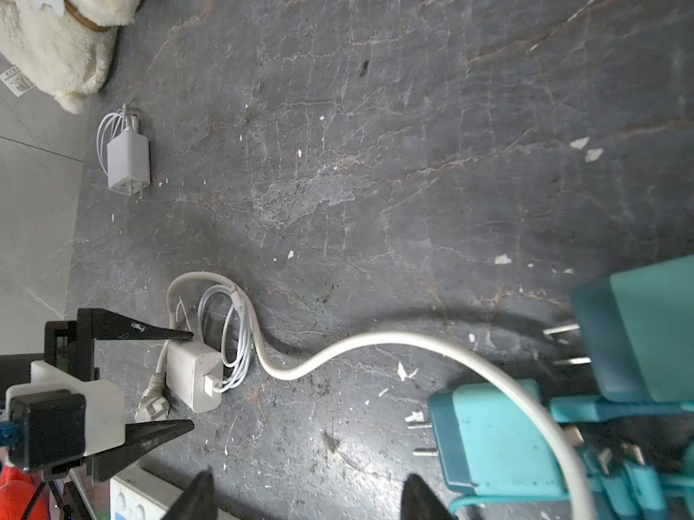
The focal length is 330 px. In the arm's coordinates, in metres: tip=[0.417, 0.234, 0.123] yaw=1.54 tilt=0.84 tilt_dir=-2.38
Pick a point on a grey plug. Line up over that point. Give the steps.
Grey plug: at (151, 402)
Going straight down, the gripper lands at: (432, 409)
Offset right in the picture ≈ -0.273 m
Offset up in the picture ≈ -0.026 m, after correcting for the viewing angle (in raw pixels, the point is above the landing spot)
Picture right, in the arm's axes = (cos(yaw), sin(yaw)) = (cos(1.54), sin(1.54)) = (0.031, 1.000)
Picture up, in the arm's axes = (-sin(yaw), cos(yaw)) = (-1.000, 0.031)
Move = offset right * picture right + offset up * picture up = -0.273 * (0.031, 1.000) + (-0.026) * (-1.000, 0.031) = (0.018, -0.274) m
New position = tip + move = (0.417, 0.234) + (0.018, -0.274) = (0.435, -0.040) m
Length of the move = sqrt(0.018^2 + (-0.274)^2) = 0.275 m
Already lined up (within 0.02 m)? 0.275 >= 0.02, so no
